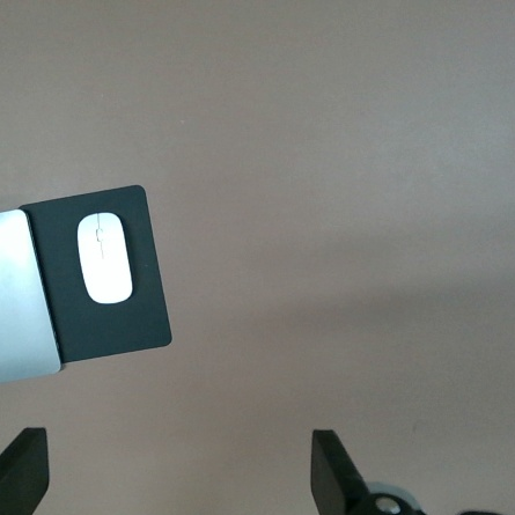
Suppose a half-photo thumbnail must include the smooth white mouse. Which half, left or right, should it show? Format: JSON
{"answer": "left"}
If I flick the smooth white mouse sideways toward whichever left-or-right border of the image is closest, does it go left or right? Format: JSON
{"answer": "left"}
